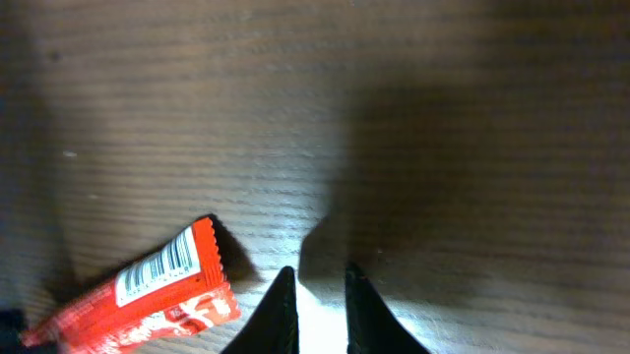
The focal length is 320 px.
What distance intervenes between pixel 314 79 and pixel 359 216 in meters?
0.042

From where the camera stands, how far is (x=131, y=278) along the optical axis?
0.372 feet

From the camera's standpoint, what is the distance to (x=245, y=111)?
0.325 ft

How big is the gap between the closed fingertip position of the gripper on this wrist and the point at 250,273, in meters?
0.024

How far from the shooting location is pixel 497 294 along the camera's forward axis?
8.8 cm

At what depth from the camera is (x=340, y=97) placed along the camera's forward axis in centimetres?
9.1

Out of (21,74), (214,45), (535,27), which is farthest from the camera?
(21,74)

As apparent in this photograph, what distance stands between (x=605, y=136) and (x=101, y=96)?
150 millimetres

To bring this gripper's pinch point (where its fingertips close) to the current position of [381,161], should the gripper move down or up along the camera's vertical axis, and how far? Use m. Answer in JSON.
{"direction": "up", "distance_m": 0.039}

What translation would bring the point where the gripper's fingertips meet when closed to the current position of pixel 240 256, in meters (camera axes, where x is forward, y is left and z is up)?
(0.013, 0.024, 0.008)

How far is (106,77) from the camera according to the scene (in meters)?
0.110

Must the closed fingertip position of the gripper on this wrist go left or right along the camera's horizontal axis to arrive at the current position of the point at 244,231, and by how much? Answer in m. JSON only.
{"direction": "left", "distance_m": 0.022}

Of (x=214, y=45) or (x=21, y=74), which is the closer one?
(x=214, y=45)

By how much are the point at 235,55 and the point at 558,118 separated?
0.089 m

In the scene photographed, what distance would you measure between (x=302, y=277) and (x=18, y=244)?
126 mm

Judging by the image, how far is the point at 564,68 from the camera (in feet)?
0.250

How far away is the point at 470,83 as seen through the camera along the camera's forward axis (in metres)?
0.082

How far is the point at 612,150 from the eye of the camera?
0.250ft

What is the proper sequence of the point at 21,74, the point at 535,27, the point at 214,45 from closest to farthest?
the point at 535,27 → the point at 214,45 → the point at 21,74

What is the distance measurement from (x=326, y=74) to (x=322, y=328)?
8.0 cm

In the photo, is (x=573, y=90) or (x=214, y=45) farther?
(x=214, y=45)

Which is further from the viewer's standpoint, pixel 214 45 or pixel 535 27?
pixel 214 45

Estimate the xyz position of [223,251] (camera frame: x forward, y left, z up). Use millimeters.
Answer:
(109, 30, -26)

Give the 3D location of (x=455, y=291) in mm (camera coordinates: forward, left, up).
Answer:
(91, -41, -33)

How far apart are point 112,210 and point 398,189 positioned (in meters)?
0.103

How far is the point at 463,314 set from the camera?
91 millimetres

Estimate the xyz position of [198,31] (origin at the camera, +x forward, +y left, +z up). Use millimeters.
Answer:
(99, 35, 45)
